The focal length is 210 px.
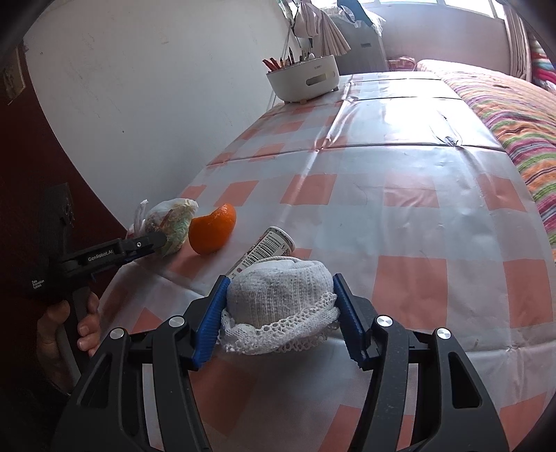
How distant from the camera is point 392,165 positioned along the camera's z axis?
0.721ft

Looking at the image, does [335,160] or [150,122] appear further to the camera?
[150,122]

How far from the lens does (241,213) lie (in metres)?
0.260

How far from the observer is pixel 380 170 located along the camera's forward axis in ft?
0.726

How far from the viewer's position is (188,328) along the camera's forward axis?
72mm

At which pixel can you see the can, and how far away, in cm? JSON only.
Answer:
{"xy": [268, 247], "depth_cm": 16.6}

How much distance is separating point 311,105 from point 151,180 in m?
0.480

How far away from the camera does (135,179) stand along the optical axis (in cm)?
46.7

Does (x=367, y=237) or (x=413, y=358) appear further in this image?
(x=367, y=237)

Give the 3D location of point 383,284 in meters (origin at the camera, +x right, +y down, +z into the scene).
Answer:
(0.074, 0.041, 0.136)

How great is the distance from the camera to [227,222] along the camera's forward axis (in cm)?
22.2

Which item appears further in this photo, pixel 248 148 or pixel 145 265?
pixel 248 148

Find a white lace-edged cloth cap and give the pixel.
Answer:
[278,296]

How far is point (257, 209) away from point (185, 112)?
53.8 centimetres

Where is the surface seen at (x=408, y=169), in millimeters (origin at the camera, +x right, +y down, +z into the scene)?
(147, -66, 205)

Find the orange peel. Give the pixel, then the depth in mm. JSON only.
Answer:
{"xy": [212, 229], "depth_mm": 215}

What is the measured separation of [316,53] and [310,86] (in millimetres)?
1233

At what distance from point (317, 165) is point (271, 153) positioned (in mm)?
109

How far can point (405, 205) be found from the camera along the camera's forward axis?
0.175 metres

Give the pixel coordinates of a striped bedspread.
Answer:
(514, 115)

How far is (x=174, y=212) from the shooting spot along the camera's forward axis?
246 millimetres
